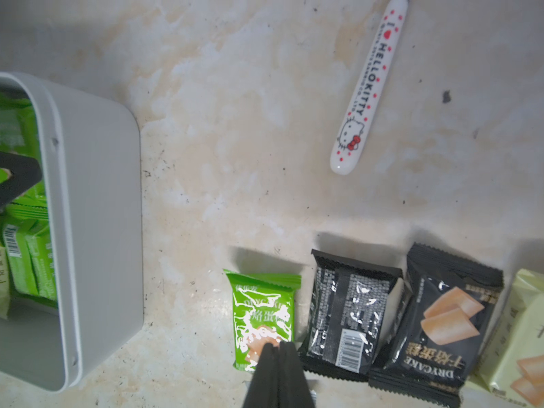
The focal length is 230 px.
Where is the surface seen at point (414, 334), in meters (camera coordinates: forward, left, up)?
(0.127, -0.082, -0.070)

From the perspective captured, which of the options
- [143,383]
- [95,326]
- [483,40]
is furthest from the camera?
[143,383]

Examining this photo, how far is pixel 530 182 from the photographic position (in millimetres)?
116

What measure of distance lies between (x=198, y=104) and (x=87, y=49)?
9.3cm

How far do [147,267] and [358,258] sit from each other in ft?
0.543

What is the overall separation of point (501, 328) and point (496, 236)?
0.049 m

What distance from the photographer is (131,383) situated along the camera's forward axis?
0.715ft

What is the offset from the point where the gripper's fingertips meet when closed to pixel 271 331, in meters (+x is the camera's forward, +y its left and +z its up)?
(0.059, 0.004, -0.026)

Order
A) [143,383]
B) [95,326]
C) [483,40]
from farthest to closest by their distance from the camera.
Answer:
[143,383] > [95,326] > [483,40]

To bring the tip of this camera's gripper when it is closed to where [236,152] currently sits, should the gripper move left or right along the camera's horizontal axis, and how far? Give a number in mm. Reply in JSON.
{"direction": "left", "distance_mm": 27}

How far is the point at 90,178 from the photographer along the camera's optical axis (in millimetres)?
141

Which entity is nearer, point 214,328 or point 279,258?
point 279,258

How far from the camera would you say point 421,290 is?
12.3 cm

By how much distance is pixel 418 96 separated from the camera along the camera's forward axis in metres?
0.123

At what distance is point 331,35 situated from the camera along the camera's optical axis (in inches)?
5.11

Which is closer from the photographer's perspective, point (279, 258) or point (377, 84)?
point (377, 84)

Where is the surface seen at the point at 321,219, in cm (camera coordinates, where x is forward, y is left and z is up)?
(14.7, -3.2, -1.0)

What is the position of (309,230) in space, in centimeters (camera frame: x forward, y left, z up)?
(15.0, -2.5, -1.6)

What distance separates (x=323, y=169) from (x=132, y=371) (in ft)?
0.801

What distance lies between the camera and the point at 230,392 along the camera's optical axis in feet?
0.618

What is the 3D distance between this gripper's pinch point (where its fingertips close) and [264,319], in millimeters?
62

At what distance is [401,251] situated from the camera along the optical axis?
137 millimetres

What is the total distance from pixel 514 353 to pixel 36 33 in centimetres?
36.6

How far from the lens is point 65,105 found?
0.417 feet

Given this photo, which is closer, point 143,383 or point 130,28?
point 130,28

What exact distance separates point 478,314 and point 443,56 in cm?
13.0

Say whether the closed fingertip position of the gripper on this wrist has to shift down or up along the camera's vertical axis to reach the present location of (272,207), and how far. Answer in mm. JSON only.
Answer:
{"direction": "up", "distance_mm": 51}
